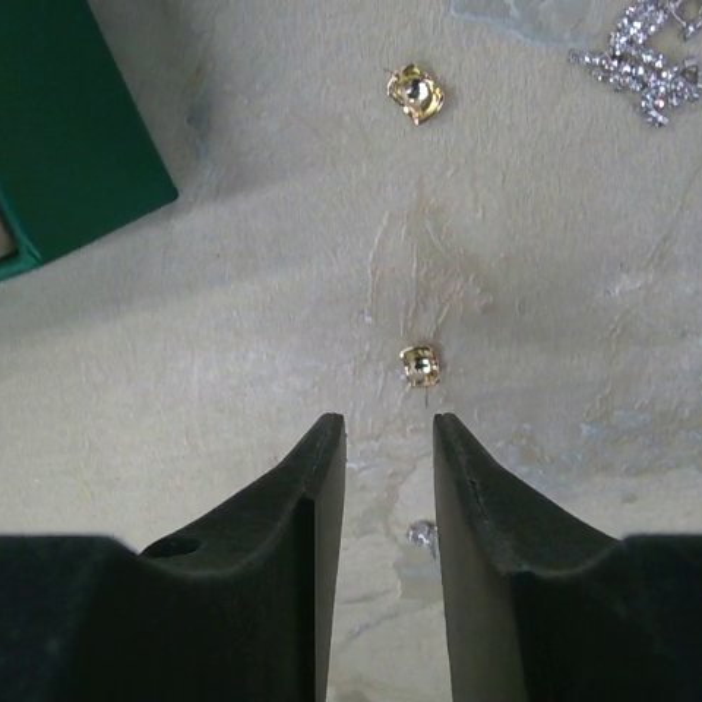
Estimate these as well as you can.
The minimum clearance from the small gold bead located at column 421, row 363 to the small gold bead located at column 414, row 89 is 5.8 cm.
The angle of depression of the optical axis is 63 deg.
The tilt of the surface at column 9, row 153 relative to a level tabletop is 88 deg.
